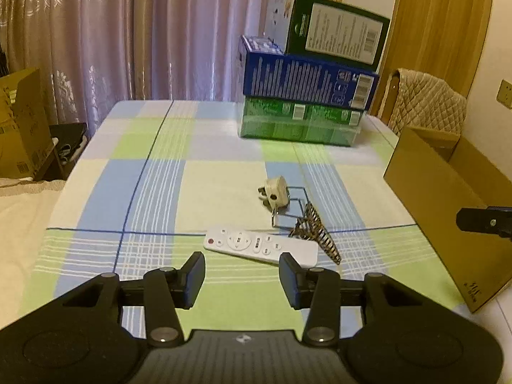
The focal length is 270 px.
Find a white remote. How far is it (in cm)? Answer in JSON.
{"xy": [256, 245], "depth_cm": 33.1}
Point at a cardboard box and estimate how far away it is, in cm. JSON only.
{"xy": [304, 24], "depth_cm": 40.0}
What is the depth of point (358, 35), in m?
0.412
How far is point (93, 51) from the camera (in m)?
1.161
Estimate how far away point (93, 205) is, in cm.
36.2
